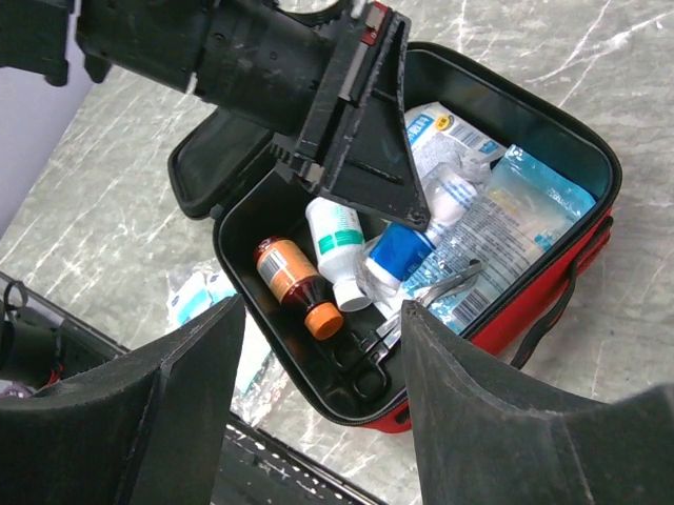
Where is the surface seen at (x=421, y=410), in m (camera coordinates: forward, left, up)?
(0.109, -0.020, -0.038)

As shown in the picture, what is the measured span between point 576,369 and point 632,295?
2.64 inches

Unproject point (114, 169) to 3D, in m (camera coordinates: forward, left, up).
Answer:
(0.634, 0.311, 0.116)

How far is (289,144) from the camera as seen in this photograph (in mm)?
246

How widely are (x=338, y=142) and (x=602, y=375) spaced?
0.801 ft

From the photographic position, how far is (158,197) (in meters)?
0.574

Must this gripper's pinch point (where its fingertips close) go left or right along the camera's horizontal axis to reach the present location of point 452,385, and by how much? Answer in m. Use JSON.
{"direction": "right", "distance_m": 0.026}

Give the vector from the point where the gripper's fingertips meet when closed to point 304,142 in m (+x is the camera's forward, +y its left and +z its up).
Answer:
(0.075, 0.010, 0.072)

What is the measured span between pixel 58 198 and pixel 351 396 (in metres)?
0.554

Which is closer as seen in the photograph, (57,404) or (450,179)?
(57,404)

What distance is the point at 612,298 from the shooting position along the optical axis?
1.074ft

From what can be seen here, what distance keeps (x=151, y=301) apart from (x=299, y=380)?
0.276 metres

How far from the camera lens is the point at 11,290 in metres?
0.626

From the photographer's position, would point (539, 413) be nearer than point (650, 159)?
Yes

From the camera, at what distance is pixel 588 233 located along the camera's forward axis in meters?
0.279

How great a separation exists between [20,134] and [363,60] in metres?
0.704

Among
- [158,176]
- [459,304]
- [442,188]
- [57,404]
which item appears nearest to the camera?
[57,404]

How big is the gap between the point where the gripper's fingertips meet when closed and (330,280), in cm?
23.8

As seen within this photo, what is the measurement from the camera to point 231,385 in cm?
13.3

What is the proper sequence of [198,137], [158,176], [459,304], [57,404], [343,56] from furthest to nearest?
[158,176], [198,137], [459,304], [343,56], [57,404]

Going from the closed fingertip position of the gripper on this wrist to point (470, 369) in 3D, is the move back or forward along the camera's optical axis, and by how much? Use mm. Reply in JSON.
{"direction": "back", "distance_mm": 63}

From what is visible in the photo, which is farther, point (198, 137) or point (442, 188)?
point (198, 137)

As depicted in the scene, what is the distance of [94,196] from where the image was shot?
631mm

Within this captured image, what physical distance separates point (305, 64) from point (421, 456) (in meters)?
0.185

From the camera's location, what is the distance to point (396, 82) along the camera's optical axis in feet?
0.781

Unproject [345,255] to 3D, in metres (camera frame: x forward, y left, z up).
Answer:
(0.375, -0.007, -0.002)

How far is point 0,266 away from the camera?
66.4cm
